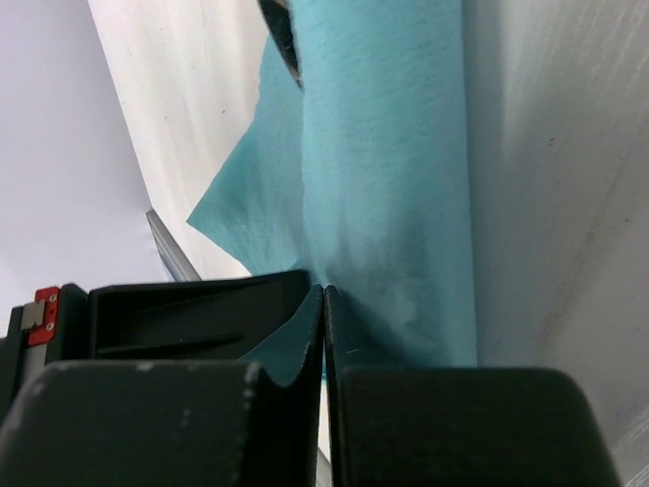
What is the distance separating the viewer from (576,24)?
0.064 metres

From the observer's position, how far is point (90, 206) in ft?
1.690

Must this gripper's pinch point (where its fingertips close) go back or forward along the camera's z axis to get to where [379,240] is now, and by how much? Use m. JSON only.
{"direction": "back", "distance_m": 0.034}

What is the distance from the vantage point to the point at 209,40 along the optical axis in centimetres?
18.1

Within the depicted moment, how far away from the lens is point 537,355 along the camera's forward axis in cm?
9.4

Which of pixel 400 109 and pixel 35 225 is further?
pixel 35 225

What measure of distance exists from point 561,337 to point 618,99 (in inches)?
2.00

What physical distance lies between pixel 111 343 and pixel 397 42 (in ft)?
0.419

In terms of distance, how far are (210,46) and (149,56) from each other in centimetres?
12.4

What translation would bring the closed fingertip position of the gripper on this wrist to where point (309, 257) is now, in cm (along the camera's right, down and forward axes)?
(-0.5, -1.1, 1.3)

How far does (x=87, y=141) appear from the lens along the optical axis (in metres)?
0.473

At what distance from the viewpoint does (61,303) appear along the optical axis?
0.431 feet

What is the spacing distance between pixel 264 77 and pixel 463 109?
3.48 inches

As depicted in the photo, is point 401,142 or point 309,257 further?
point 309,257

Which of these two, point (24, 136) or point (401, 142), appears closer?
point (401, 142)

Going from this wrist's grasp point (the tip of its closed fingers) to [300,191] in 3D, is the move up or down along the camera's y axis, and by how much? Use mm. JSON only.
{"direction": "up", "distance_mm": 36}

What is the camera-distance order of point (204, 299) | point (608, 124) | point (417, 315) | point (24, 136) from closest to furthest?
point (608, 124) → point (417, 315) → point (204, 299) → point (24, 136)

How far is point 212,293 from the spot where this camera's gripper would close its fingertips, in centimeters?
4.4

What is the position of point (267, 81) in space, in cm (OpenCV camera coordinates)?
(-2.1, -5.9, 14.7)

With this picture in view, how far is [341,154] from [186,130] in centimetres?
18.8

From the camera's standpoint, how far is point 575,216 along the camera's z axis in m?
0.075

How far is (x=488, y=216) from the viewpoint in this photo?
0.092 metres

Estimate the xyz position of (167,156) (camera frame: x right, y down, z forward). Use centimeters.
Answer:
(-13.5, -7.4, 34.4)

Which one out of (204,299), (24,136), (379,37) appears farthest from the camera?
(24,136)

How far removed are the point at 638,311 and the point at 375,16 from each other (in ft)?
0.257

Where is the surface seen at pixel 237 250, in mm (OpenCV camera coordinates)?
(-45, 4, 205)

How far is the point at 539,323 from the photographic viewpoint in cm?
9.0
